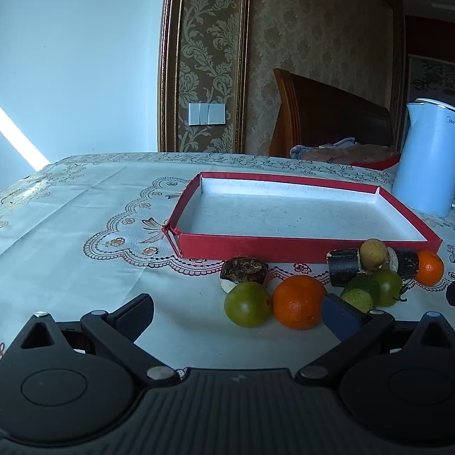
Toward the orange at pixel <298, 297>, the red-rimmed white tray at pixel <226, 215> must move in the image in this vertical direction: down.
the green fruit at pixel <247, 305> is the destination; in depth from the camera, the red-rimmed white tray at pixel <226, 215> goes closer
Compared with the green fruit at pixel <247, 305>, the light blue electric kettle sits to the right in the photo.
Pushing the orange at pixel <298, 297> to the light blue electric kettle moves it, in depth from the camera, farther
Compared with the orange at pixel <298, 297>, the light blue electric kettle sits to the right in the photo.
